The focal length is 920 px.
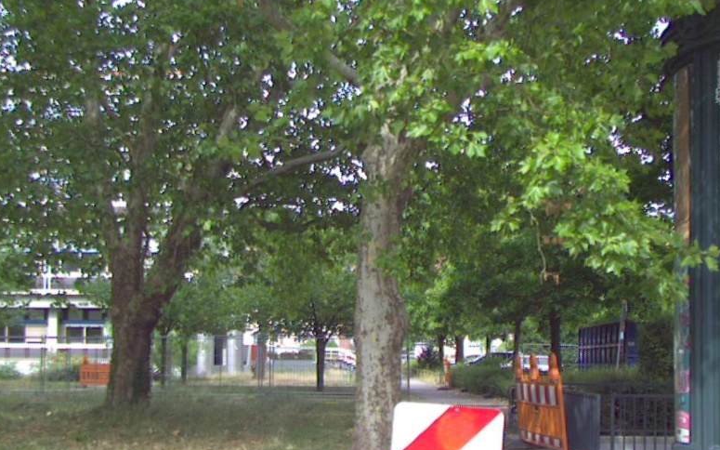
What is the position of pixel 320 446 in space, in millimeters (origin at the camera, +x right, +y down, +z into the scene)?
(-574, 3056, 12997)

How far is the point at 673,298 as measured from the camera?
807cm

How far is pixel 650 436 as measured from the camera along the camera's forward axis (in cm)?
1609

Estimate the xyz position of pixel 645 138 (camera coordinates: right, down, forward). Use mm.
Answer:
(3083, -876, 10528)

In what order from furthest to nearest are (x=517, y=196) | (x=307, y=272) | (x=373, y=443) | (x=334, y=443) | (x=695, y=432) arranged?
1. (x=307, y=272)
2. (x=334, y=443)
3. (x=373, y=443)
4. (x=695, y=432)
5. (x=517, y=196)

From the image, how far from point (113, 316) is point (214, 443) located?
592cm

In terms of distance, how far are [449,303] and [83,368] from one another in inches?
669

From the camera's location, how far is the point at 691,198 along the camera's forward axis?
895cm

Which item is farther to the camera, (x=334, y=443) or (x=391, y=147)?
(x=334, y=443)

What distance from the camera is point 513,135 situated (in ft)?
25.9

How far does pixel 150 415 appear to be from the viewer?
56.4 feet

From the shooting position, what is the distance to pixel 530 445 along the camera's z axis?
14.0 meters

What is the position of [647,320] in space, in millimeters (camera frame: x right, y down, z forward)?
(5699, 1863, 18873)

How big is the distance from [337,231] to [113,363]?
33.1 feet

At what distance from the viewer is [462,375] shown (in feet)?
129

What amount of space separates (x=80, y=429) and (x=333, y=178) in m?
8.84

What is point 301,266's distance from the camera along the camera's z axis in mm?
28720

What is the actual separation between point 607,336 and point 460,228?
1613 cm

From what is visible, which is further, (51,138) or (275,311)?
(275,311)

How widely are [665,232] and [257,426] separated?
10604mm

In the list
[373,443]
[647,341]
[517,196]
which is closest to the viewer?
[517,196]

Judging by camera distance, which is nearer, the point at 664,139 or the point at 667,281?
the point at 667,281

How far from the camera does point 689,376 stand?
8.75 meters
